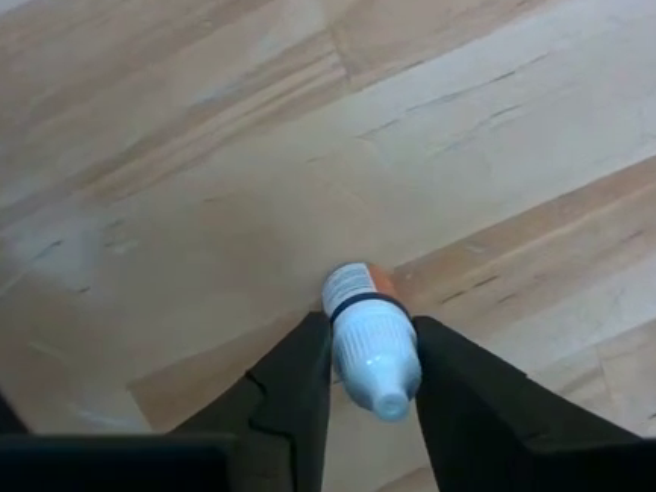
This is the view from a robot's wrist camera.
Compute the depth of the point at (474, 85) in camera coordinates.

Approximately 113 mm.

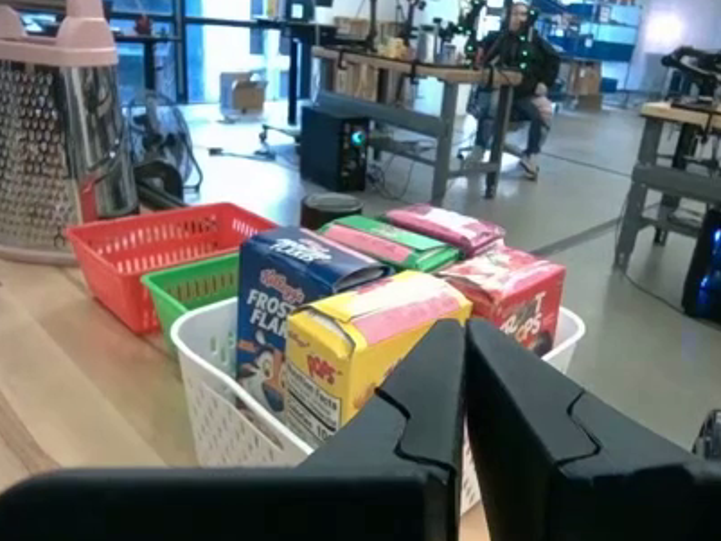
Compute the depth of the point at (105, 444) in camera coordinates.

Approximately 346 mm.

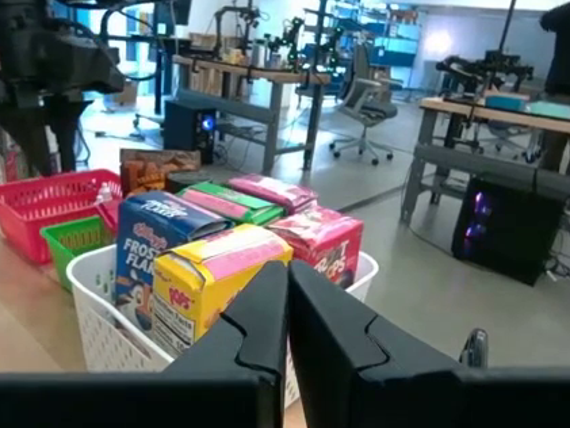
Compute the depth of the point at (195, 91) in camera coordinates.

Approximately 3290 mm.

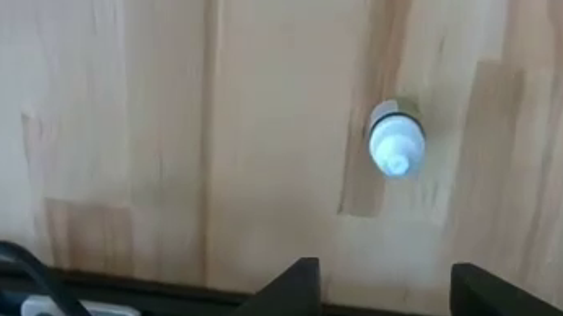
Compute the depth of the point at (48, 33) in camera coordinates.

Approximately 211 mm.

